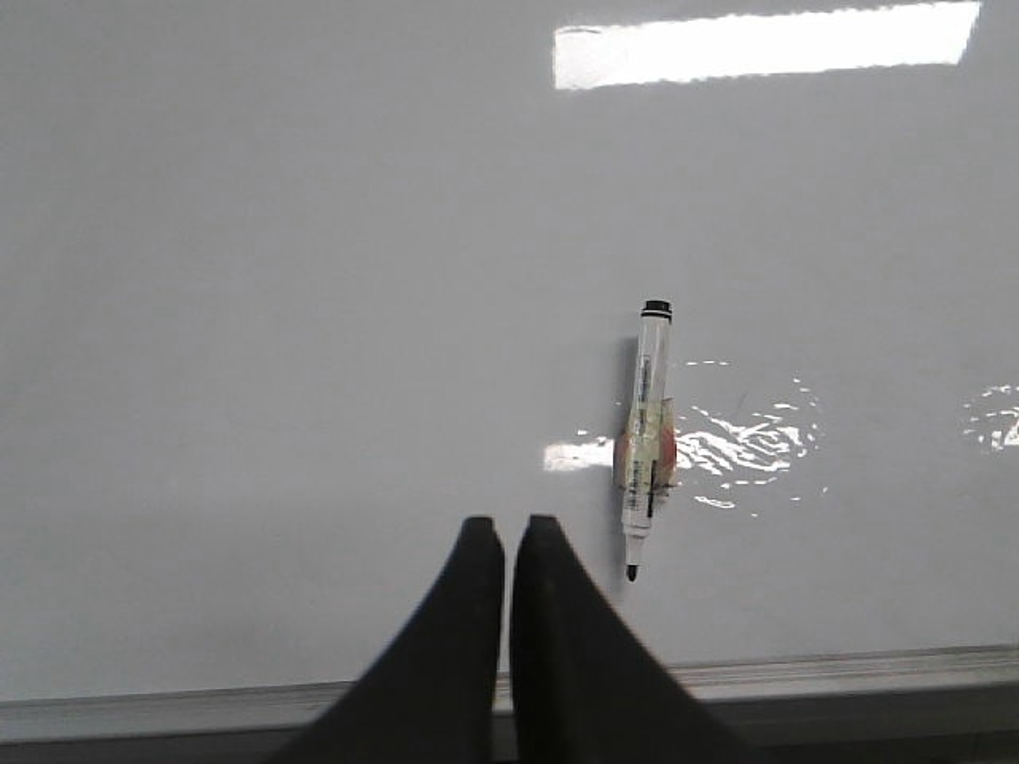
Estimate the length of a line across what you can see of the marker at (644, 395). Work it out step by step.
True size ≈ 11.4 cm
Edge pixels: (644, 307), (644, 540)
Size in pixels = 540 − 307 = 233 px
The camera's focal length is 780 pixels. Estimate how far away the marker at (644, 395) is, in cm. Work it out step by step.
Distance from the camera = focal length × true size / size in pixels = 780 × 11.4 / 233 = 38.2 cm
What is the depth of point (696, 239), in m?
0.427
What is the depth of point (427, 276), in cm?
42.1
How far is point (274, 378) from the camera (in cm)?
41.0
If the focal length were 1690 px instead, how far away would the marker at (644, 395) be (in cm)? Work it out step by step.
Distance from the camera = focal length × true size / size in pixels = 1690 × 11.4 / 233 = 82.7 cm
